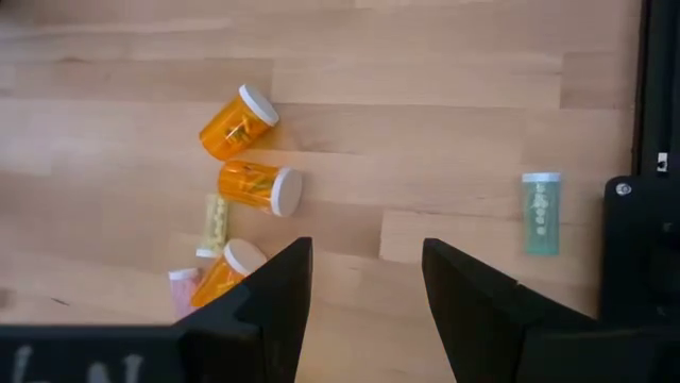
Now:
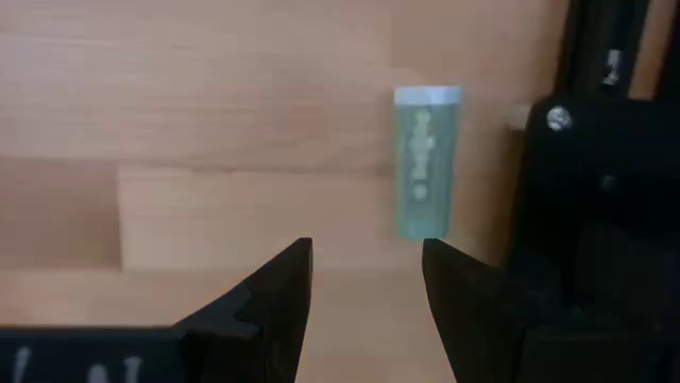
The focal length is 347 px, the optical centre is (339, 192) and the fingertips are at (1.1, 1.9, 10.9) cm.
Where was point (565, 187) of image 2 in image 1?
[634, 228]
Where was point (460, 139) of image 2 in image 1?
[563, 202]
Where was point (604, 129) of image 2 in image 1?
[657, 195]
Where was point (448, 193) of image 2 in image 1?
[557, 232]
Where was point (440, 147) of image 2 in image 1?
[551, 206]
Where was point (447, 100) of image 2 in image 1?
[551, 179]
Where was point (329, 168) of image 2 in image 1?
[487, 215]
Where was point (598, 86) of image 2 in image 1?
[655, 172]
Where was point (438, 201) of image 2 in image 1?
[551, 236]
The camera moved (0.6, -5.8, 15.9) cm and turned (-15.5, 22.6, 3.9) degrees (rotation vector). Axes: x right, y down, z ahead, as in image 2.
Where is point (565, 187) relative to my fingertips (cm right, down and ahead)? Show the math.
Match in image 1: (634, 228)
Lens distortion: small
Corrected for the turn = (634, 228) rotated by (15.5, -22.6, -3.9) degrees = (451, 122)
Shift in x = 451 - 565 = -114 px
Pixels from centre = 451 - 339 = 112 px
Depth = (focal length * move right - pixels from centre * move ahead) / shift = (347 * 0.6 - 112 * 15.9) / (-114) = (208.2 - 1780.8) / (-114) = -1572.6 / (-114) = 13.8 cm
Right of the camera = (x - centre x) * depth / focal length = (565 - 339) * 13.8 / 347 = 9.0 cm
Down from the camera = (y - centre y) * depth / focal length = (187 - 192) * 13.8 / 347 = -0.2 cm
Offset = (right, down, depth) - fingertips = (9.0, -0.2, 13.8) - (1.1, 1.9, 10.9) = (7.9, -2.1, 2.9) cm
Would the fingertips close on that exact spot? no
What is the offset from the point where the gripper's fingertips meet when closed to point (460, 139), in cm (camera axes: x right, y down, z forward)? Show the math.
Match in image 1: (563, 202)
Lens distortion: too large to triangulate
Estimated depth: about 16.0 cm
Right of the camera = (x - centre x) * depth / focal length = (460 - 339) * 16.0 / 347 = 5.6 cm
Down from the camera = (y - centre y) * depth / focal length = (139 - 192) * 16.0 / 347 = -2.4 cm
Offset = (right, down, depth) - fingertips = (5.6, -2.4, 16.0) - (1.1, 1.9, 10.9) = (4.5, -4.3, 5.1) cm
Would the fingertips close on that exact spot? no
